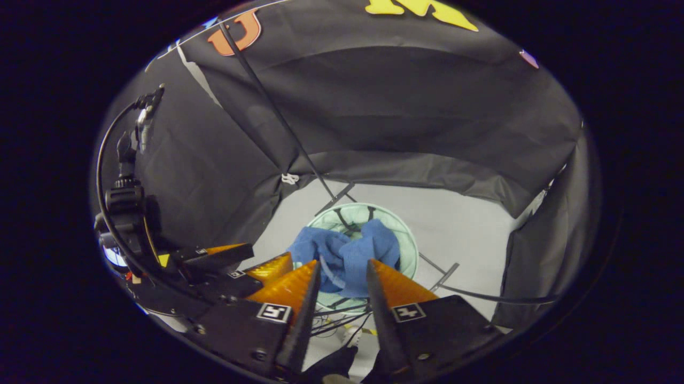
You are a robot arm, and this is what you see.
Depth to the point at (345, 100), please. 0.492 metres.
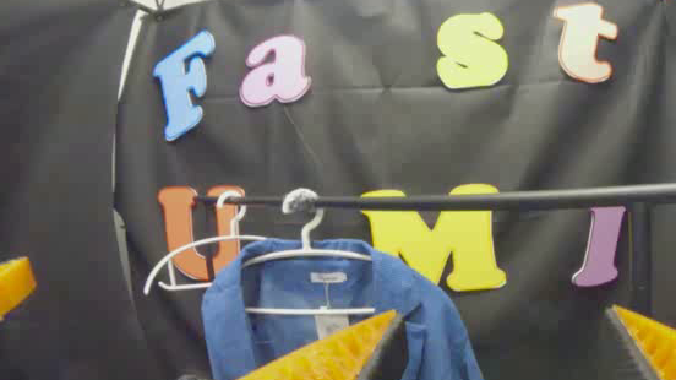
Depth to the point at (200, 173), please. 1.117 metres.
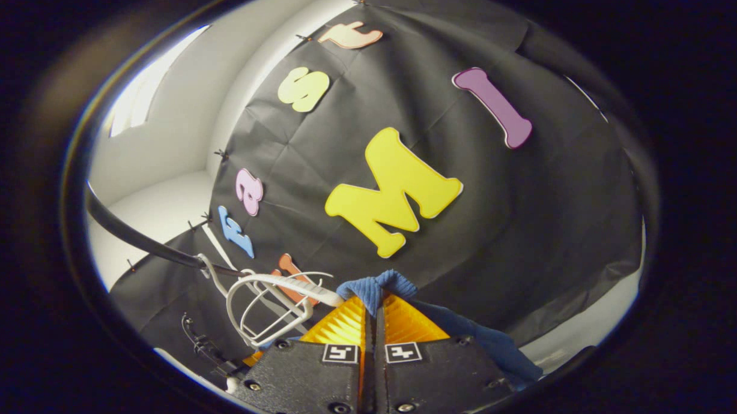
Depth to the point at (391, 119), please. 0.486 metres.
